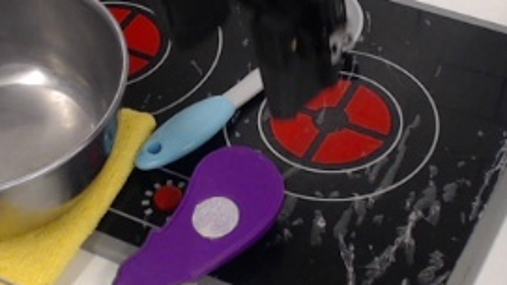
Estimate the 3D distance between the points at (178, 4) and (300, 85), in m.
0.057
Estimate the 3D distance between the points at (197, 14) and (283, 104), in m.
0.060
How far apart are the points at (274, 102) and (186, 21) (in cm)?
5.4
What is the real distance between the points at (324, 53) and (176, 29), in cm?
7.8
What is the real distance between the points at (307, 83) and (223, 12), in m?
0.058
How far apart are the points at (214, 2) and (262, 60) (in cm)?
6.1
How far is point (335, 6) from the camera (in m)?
0.339
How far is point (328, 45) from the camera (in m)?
0.341
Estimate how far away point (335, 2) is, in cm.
35.1
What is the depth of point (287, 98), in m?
0.365
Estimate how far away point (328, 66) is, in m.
0.379
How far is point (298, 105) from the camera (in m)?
0.371
